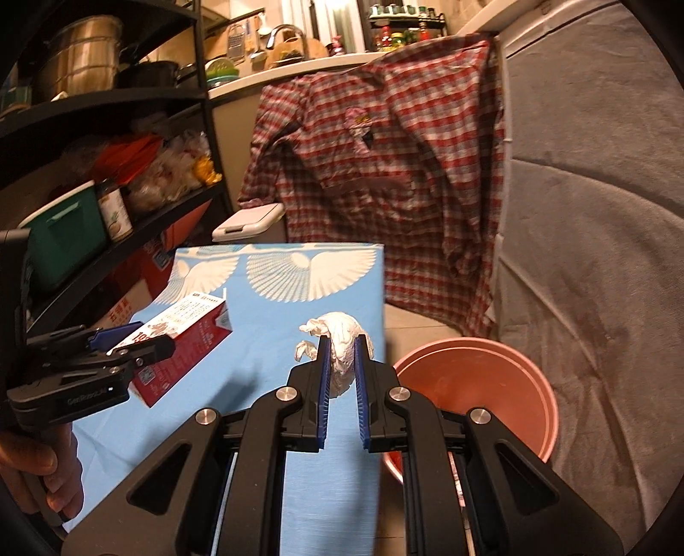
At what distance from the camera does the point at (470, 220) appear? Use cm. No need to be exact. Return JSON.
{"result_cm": 49}

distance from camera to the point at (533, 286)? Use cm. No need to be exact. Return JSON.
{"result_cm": 33}

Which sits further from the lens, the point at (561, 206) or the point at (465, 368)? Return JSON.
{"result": "point at (465, 368)"}

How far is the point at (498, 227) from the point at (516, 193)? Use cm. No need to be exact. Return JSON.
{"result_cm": 10}

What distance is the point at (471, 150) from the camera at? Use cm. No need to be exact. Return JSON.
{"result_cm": 41}

